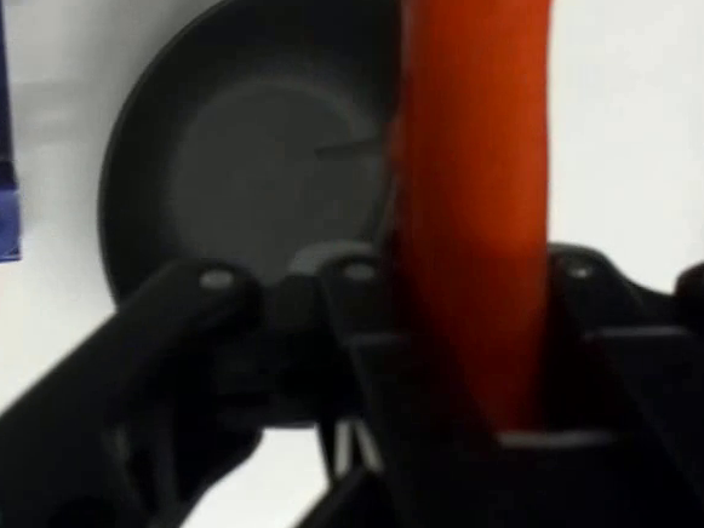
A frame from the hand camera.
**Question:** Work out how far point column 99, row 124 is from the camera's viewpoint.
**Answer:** 13.7 in, roughly.

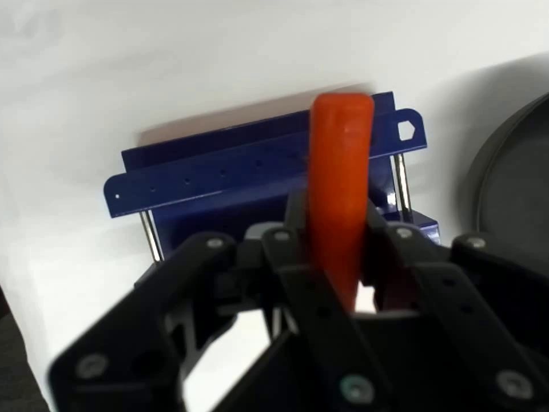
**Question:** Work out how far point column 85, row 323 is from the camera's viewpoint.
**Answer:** 13.1 in, roughly.

